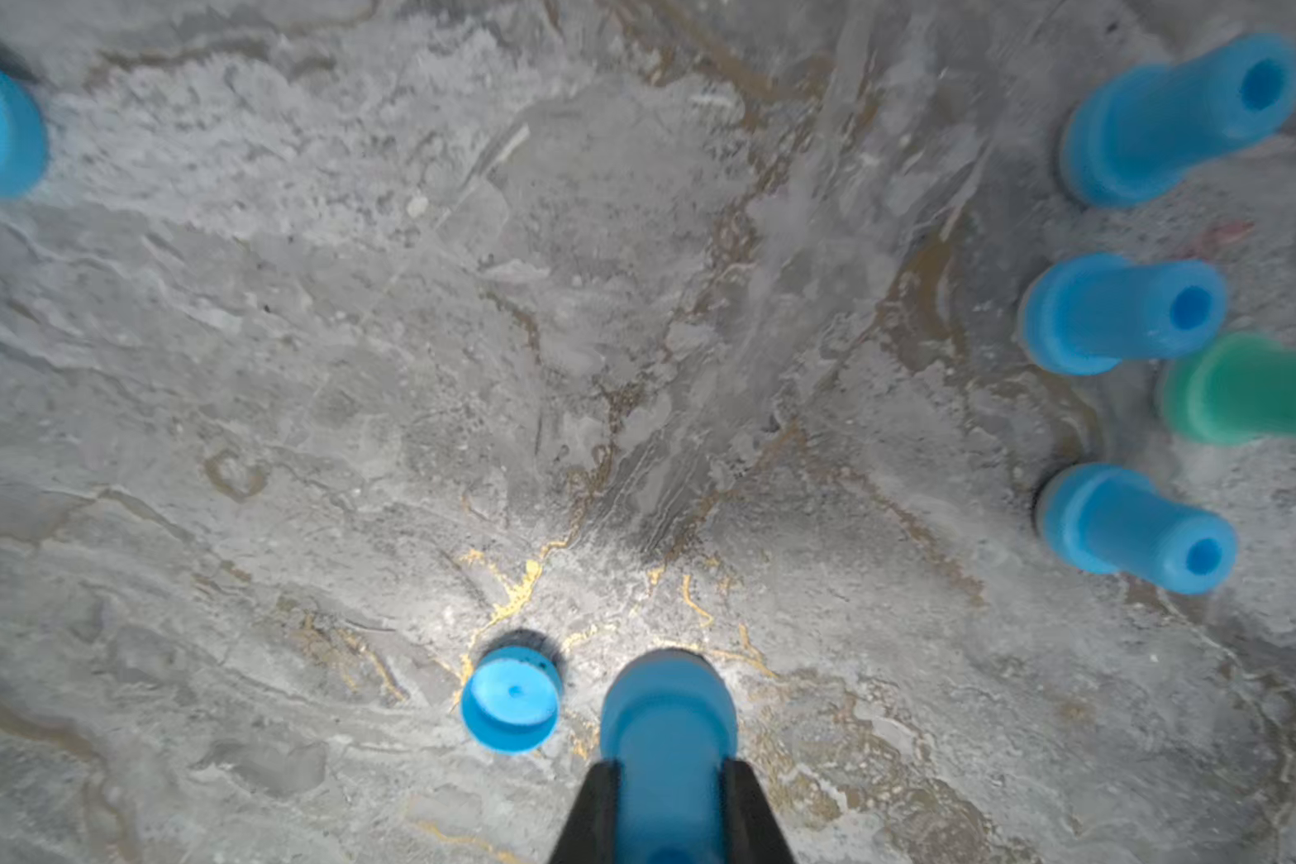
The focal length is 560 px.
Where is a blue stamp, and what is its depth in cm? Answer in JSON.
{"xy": [665, 711], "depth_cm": 9.6}
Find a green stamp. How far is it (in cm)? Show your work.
Position in the image: (1281, 389)
Edges: (1276, 341), (1276, 437)
Size in pixels = 437 − 341 = 96 px
Physical size ≈ 2.1 cm
Depth = focal length × physical size ÷ size in pixels = 560 × 2.1 ÷ 96 = 12.2 cm
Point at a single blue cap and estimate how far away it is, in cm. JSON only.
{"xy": [508, 700], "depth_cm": 15.3}
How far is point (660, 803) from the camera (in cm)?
8.1
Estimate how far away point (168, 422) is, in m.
0.137
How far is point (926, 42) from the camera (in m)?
0.130
